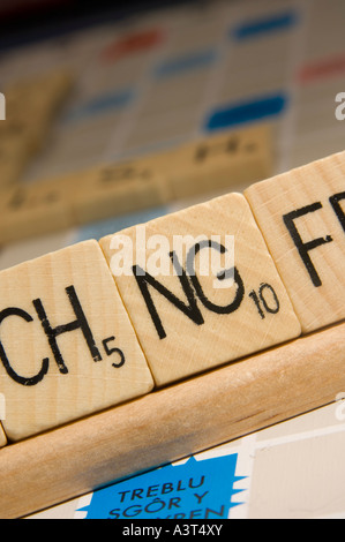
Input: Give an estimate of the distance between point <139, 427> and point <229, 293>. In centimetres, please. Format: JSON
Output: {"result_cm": 1.8}
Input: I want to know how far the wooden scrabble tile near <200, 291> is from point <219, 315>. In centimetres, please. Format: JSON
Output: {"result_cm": 0.4}
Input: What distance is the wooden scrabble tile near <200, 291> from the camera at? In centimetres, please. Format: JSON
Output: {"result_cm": 13.1}
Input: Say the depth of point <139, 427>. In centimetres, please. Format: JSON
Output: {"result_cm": 12.7}
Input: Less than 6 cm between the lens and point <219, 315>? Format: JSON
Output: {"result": false}
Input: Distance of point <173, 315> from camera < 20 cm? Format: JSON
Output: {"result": true}
